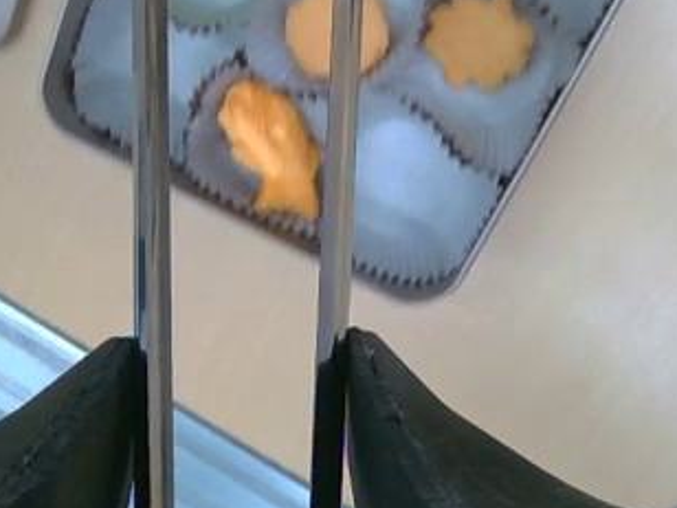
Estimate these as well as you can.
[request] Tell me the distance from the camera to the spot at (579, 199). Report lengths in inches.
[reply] 14.6 inches.
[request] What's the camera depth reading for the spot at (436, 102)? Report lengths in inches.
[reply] 14.0 inches.
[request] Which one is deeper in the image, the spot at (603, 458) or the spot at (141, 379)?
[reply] The spot at (603, 458).
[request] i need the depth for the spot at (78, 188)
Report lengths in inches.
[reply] 16.2 inches.
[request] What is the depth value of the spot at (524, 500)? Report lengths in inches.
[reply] 3.1 inches.
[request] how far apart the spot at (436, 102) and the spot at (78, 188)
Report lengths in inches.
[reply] 6.9 inches.
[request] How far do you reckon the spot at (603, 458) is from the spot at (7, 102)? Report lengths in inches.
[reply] 12.8 inches.
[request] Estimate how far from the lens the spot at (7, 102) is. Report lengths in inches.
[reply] 15.9 inches.
